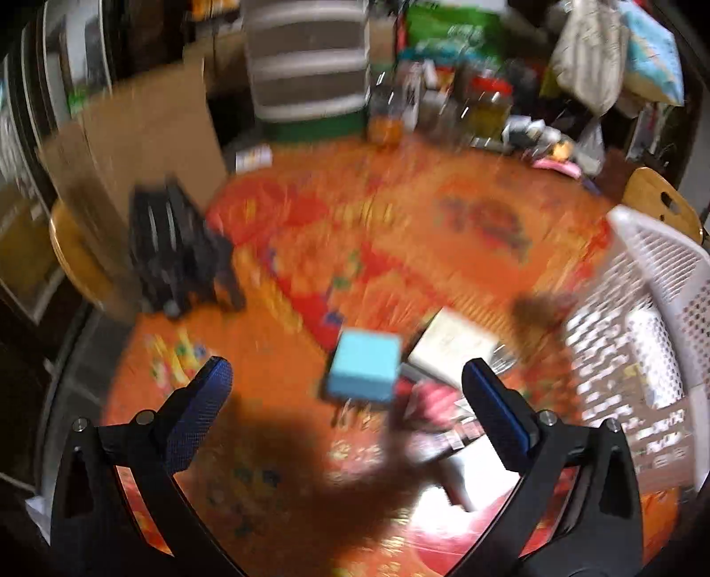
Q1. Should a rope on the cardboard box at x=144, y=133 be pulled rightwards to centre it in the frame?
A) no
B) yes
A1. B)

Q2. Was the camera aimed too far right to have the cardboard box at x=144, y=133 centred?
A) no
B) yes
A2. B)

